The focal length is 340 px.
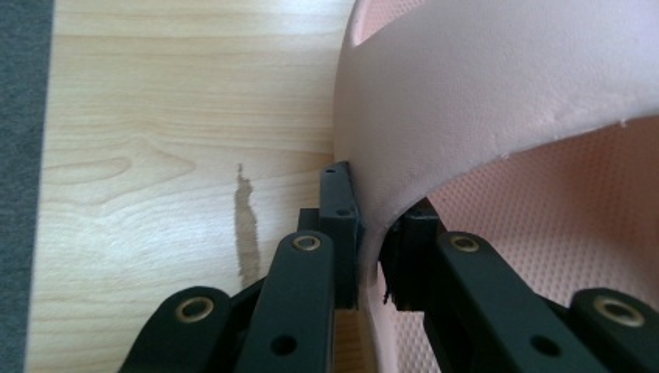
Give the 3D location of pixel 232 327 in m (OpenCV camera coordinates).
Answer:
(-0.018, 0.025, 0.061)

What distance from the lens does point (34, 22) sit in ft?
0.475

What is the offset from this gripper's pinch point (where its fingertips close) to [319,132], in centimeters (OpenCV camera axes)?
(-1.5, -2.9, 6.0)

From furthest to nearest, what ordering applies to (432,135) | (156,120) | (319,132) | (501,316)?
(319,132), (156,120), (432,135), (501,316)

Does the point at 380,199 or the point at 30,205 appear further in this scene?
the point at 30,205

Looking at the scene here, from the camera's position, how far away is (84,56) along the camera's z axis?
0.146m

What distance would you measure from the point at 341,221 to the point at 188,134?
4.01 inches

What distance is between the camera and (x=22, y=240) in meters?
0.121

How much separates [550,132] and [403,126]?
30 mm

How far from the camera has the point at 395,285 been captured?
8.5 centimetres

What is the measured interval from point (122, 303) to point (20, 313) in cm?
3.0

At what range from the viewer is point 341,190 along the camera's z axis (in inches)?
3.52

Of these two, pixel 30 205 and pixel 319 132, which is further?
pixel 319 132

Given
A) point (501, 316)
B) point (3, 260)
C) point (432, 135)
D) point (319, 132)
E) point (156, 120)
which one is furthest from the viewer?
point (319, 132)

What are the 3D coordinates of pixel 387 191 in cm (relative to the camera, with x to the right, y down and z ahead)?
(1.4, 0.1, 8.0)

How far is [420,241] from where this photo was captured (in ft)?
0.260

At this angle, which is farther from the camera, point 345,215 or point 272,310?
point 345,215

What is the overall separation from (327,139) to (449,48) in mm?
99

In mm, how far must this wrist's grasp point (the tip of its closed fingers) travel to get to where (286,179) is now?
56

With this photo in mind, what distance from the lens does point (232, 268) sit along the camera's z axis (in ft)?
0.457

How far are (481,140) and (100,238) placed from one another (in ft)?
0.444

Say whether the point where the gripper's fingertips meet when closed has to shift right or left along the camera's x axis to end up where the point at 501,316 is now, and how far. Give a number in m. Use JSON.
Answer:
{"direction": "right", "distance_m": 0.018}

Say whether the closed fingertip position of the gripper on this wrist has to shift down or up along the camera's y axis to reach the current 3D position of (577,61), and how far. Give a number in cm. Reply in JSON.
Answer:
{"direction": "up", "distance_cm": 2.6}

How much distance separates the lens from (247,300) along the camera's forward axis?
69 millimetres

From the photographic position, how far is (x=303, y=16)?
19.1cm

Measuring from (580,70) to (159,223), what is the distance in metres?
0.142

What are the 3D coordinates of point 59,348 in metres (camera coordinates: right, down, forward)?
(-0.092, 0.055, 0.114)
